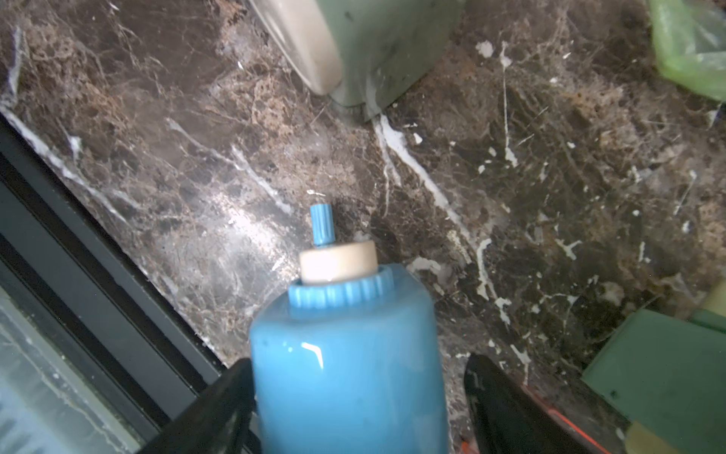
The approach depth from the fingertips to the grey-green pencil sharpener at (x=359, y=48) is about 1.0in.
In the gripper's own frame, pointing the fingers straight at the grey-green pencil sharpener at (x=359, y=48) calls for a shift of 0.1in to the left and 3.9in up.
